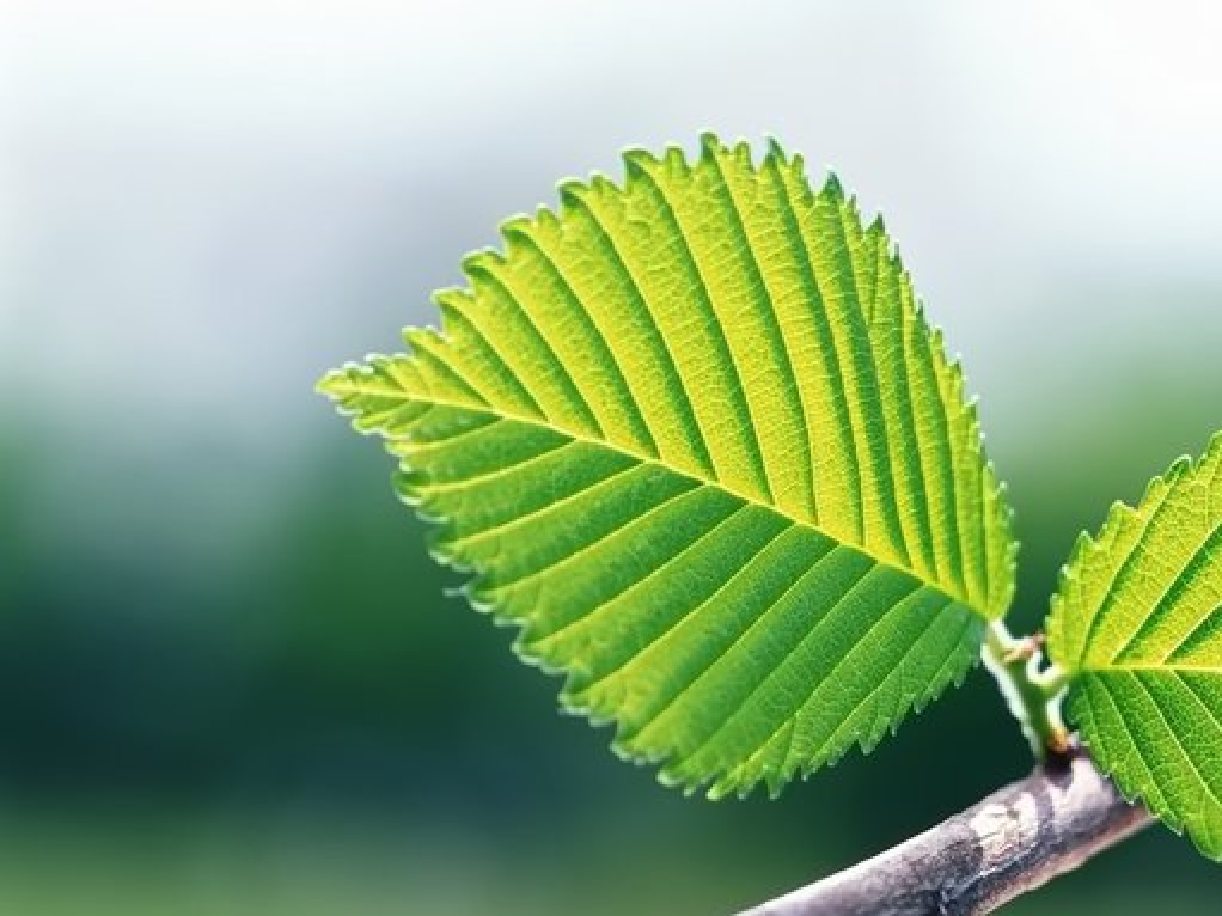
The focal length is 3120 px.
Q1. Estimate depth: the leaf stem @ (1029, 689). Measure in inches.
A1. 10.8 inches

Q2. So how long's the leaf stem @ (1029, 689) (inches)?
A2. 0.5 inches

